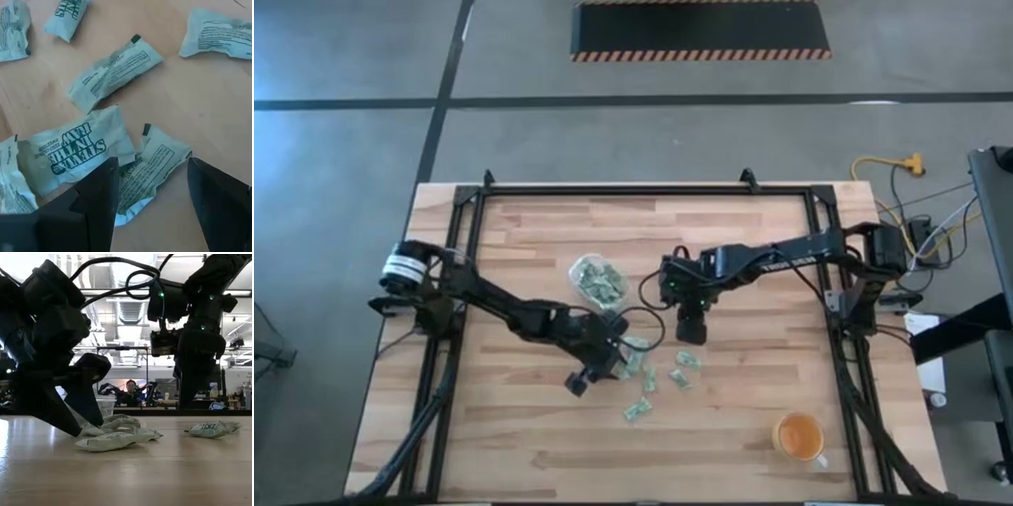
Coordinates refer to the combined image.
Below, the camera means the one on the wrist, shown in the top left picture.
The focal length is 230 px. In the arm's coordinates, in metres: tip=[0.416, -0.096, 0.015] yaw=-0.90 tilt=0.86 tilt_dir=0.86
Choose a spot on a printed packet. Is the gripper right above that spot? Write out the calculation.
Printed packet: pixel (71, 151)
Going straight down, the gripper lands at: (154, 167)
Offset right in the image ≈ -0.040 m
Offset up in the image ≈ 0.007 m
Image right, in the arm's axes = (cos(yaw), sin(yaw)) = (cos(-0.90), sin(-0.90)) = (0.622, -0.783)
Image up, in the arm's axes = (-sin(yaw), cos(yaw)) = (0.783, 0.622)
Move = offset right × image right + offset up × image up = -0.040 × (0.622, -0.783) + 0.007 × (0.783, 0.622) = (-0.019, 0.036) m
Goal = tip + move = (0.416, -0.096) + (-0.019, 0.036) = (0.397, -0.060) m
Length of the move = √((-0.019)² + 0.036²) = 0.041 m
Lined up (within 0.02 m)? 0.041 ≥ 0.02, so no
